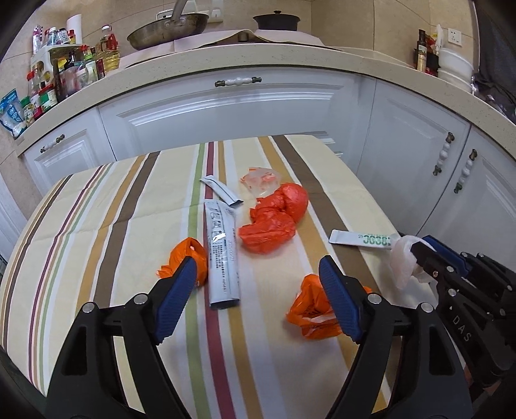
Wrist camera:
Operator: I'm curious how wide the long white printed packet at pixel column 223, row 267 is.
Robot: Approximately 2.6 centimeters
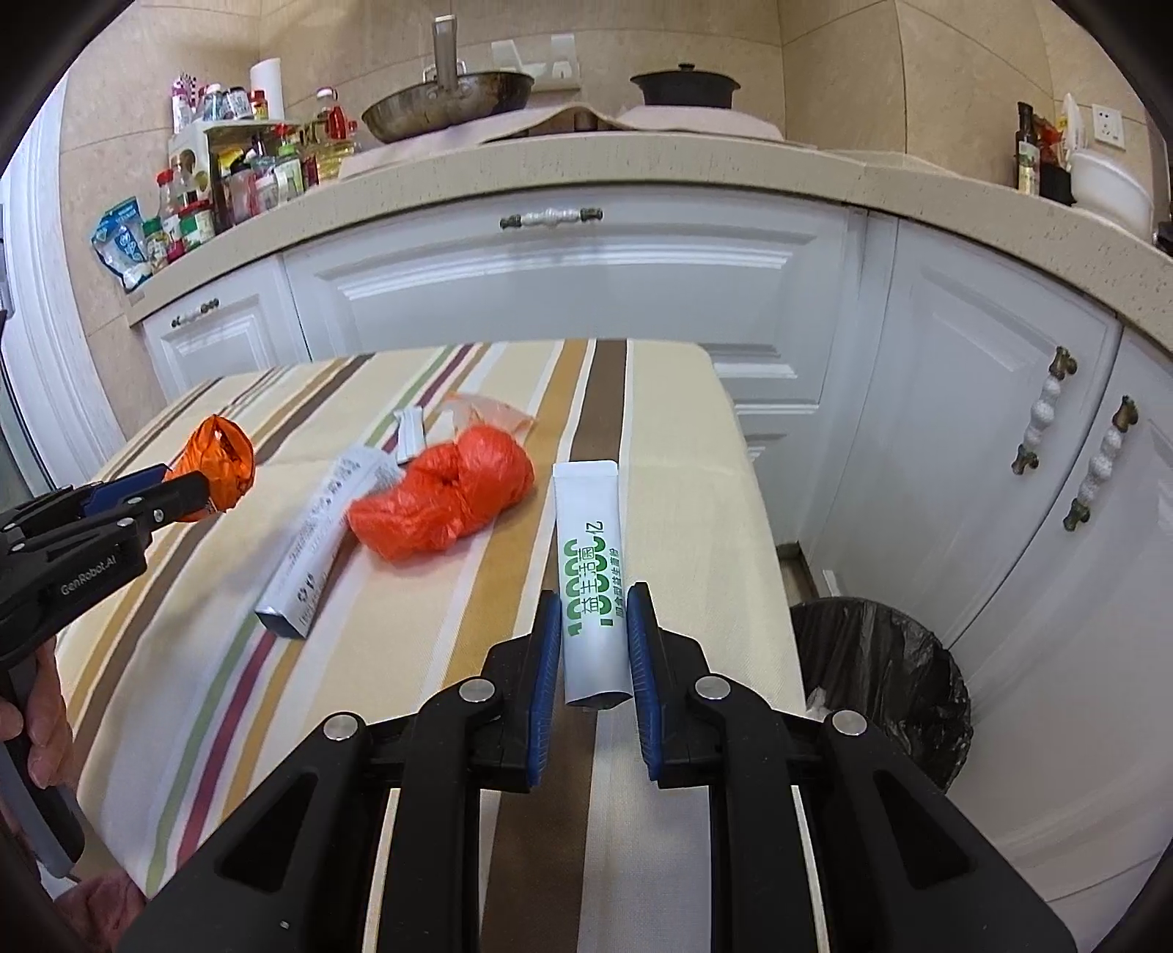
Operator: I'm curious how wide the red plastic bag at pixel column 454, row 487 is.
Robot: Approximately 4.5 centimeters
